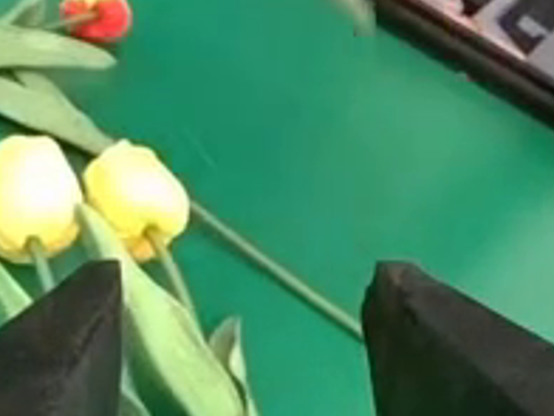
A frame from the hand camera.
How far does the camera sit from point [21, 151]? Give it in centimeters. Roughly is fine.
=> 29 cm
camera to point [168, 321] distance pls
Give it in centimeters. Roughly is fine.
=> 28 cm
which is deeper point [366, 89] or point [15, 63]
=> point [366, 89]
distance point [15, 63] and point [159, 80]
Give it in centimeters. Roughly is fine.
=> 11 cm
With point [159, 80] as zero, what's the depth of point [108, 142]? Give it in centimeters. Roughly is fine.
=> -9 cm
